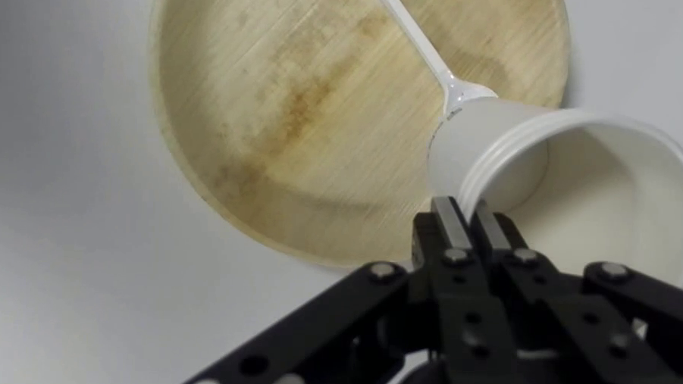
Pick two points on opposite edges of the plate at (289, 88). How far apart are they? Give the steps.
Real size ≈ 25.0 cm
Edges: (151, 82), (566, 82)
Size in the image = 566 − 151 = 415 px
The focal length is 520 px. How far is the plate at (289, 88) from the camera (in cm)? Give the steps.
Distance from the camera = focal length × real size / size in the image = 520 × 25.0 / 415 = 31.3 cm
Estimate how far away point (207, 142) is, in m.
0.34
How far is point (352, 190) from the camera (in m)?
0.36
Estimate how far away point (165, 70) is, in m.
0.31
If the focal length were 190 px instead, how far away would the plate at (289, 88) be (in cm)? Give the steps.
Distance from the camera = focal length × real size / size in the image = 190 × 25.0 / 415 = 11.4 cm
